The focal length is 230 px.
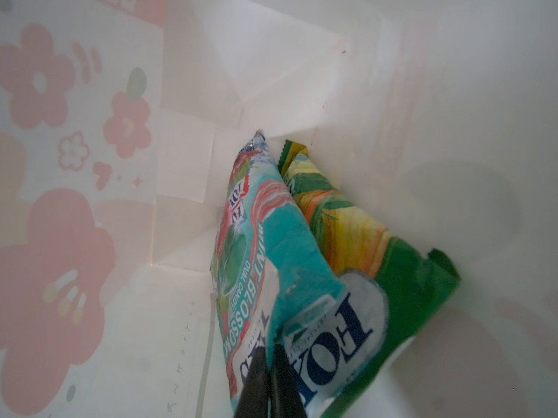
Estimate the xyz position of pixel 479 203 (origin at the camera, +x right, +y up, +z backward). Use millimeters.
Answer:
(76, 1, -93)

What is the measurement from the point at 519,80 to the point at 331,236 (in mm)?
85

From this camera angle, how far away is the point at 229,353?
0.377 ft

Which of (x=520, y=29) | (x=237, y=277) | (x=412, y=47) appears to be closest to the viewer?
(x=520, y=29)

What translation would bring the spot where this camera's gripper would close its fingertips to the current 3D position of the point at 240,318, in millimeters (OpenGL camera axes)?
(-14, 5, -24)

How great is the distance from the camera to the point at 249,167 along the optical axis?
0.166m

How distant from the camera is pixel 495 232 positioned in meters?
0.090

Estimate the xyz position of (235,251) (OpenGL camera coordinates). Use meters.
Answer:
(-0.027, -0.025, -0.141)

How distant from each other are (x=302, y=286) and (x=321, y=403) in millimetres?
51

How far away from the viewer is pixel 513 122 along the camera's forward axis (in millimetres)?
87

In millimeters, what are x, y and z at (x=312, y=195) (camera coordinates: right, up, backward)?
(20, 7, -144)

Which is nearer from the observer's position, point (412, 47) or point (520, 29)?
point (520, 29)

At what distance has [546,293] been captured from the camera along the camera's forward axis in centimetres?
8.1

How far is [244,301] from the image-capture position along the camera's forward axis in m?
0.117

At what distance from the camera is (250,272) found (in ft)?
0.393

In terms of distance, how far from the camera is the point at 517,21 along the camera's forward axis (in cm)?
8.8

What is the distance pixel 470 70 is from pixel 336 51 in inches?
2.79

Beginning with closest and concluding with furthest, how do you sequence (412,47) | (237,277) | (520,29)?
(520,29) → (412,47) → (237,277)

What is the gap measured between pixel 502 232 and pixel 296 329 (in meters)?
0.083

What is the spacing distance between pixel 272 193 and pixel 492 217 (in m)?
0.095

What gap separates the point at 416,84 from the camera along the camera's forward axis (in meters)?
0.106

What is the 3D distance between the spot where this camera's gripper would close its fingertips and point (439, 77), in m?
0.127

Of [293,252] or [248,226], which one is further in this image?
[248,226]

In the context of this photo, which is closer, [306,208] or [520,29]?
[520,29]

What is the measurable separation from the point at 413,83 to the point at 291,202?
0.238 feet
